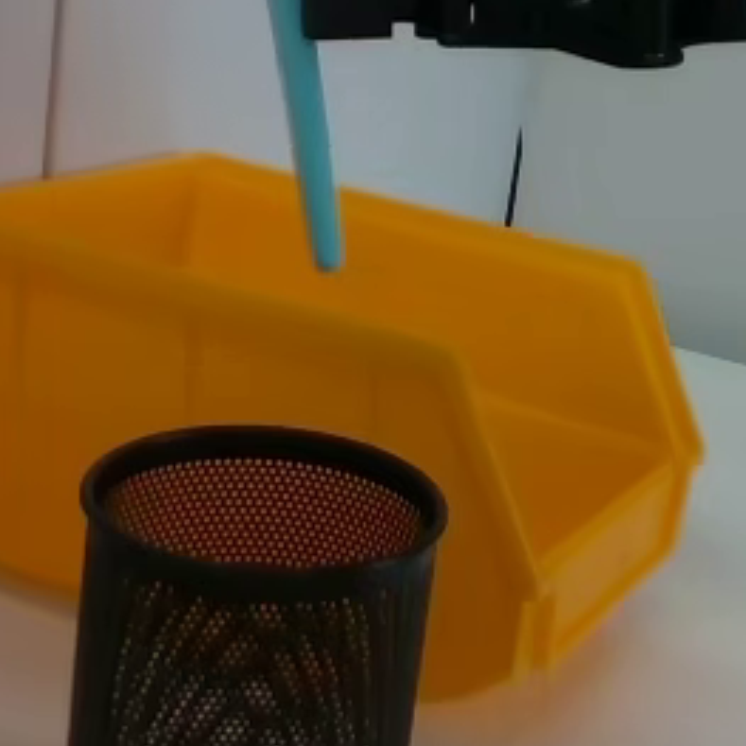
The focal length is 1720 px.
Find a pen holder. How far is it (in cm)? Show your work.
Position in the image: (251, 699)
Opposite edges: (71, 687), (416, 708)
Apparent size = sqrt((416 - 71)^2 + (708 - 687)^2) = 346 px
Physical size ≈ 7.7 cm
Distance from the camera = focal length * physical size / apparent size = 1720 * 7.7 / 346 = 38.3 cm
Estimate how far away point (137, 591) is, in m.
0.37
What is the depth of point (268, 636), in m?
0.37
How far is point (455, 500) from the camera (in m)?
0.48
